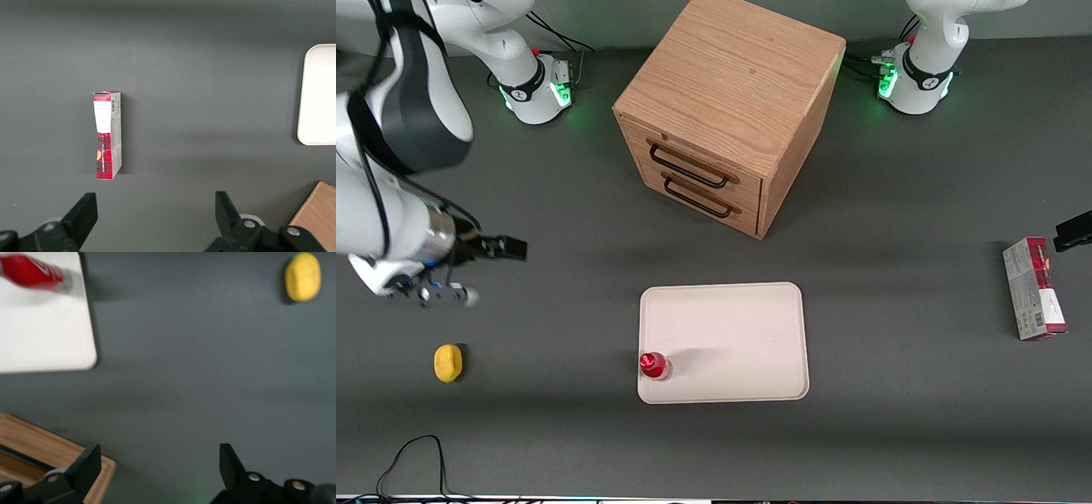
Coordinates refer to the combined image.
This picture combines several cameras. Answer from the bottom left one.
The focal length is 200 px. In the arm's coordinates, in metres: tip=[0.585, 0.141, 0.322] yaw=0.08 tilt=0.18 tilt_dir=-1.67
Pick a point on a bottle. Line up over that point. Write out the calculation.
Bottle: pixel (34, 273)
Where the gripper would land: (170, 358)
Offset right in the picture ~ -0.208 m
Offset up in the picture ~ 0.165 m
Picture right, in the arm's axes = (cos(yaw), sin(yaw)) = (cos(0.08), sin(0.08)) = (0.997, 0.080)
Picture up, in the arm's axes = (-sin(yaw), cos(yaw)) = (-0.080, 0.997)
Move = offset right * picture right + offset up * picture up = -0.208 * (0.997, 0.080) + 0.165 * (-0.080, 0.997) = (-0.221, 0.148) m
Goal = tip + move = (0.585, 0.141) + (-0.221, 0.148) = (0.364, 0.289) m
Length of the move = sqrt((-0.221)**2 + 0.148**2) = 0.266 m
Already lined up (within 0.02 m)? 0.266 >= 0.02, so no
